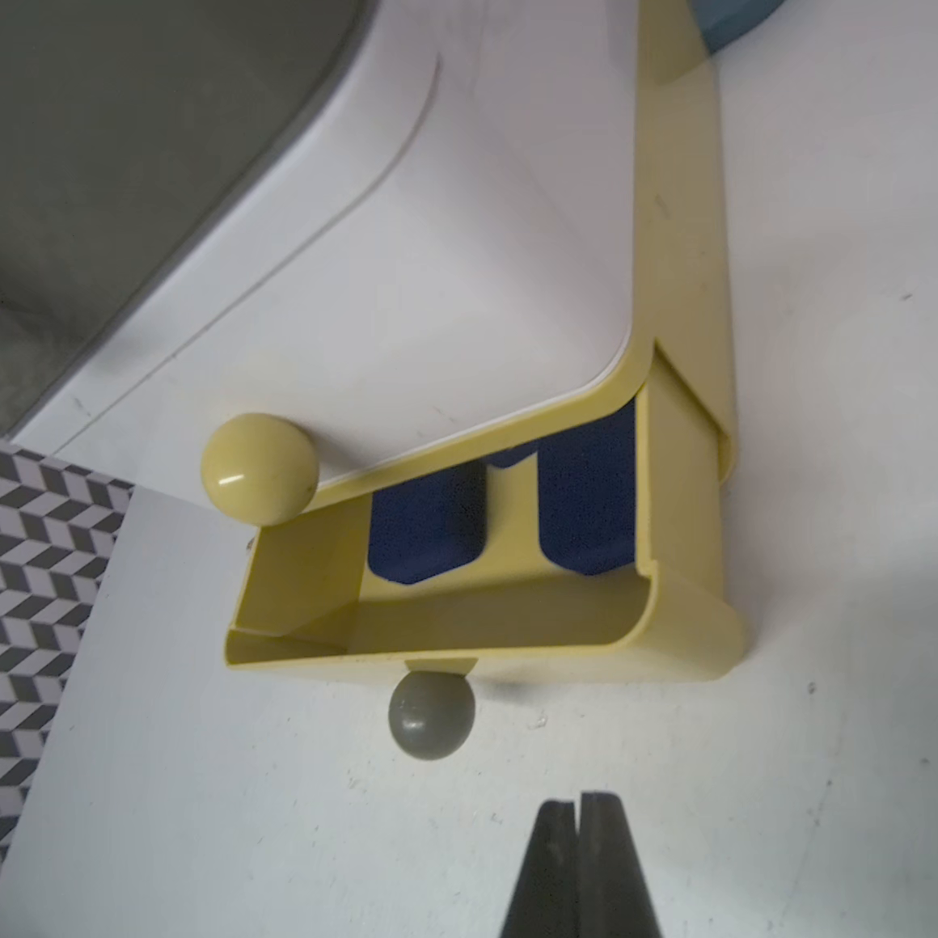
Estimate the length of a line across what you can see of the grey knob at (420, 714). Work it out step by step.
True size ≈ 2.8 cm
Edge pixels: (389, 711), (473, 720)
Size in pixels = √((473 - 389)² + (720 - 711)²) = 84 px
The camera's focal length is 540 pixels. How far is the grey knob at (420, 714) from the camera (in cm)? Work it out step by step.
Depth = focal length · true size / size in pixels = 540 · 2.8 / 84 = 18.0 cm
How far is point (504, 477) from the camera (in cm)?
23.0
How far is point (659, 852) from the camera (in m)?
0.16
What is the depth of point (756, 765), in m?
0.15
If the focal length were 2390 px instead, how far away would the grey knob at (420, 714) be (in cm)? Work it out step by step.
Depth = focal length · true size / size in pixels = 2390 · 2.8 / 84 = 79.7 cm
